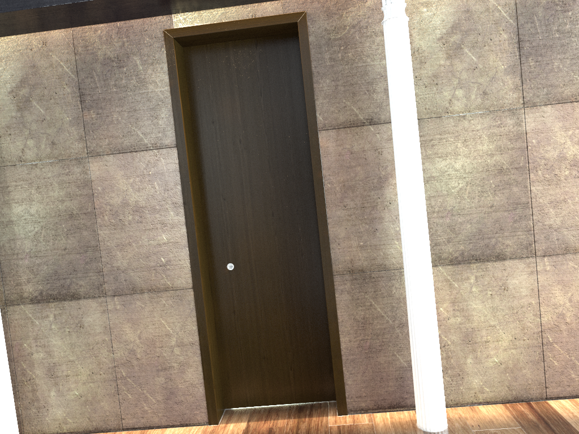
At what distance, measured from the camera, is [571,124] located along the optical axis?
10.9 feet

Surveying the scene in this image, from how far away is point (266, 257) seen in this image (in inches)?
147

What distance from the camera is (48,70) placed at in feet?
11.6

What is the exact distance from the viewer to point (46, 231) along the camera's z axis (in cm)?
360

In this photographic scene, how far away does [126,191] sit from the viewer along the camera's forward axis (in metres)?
3.54

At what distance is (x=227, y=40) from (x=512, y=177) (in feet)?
7.26

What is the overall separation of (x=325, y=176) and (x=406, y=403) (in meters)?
1.68

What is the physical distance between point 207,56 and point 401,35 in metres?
1.43

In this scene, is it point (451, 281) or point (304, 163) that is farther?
point (304, 163)

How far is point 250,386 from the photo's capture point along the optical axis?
3820 millimetres

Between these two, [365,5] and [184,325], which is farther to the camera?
[184,325]

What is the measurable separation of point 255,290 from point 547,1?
2.81 metres

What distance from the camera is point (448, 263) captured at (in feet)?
11.3

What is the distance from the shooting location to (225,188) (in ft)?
12.3

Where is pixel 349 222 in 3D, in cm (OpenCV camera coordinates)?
(41, 4, 345)

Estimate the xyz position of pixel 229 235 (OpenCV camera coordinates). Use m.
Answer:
(-0.45, 0.14, 3.75)

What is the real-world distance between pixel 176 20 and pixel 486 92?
2.16 metres

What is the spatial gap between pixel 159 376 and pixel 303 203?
5.36 ft

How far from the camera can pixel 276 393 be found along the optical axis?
381 cm

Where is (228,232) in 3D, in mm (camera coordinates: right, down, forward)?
(-455, 116, 3754)

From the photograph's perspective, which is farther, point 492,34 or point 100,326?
point 100,326
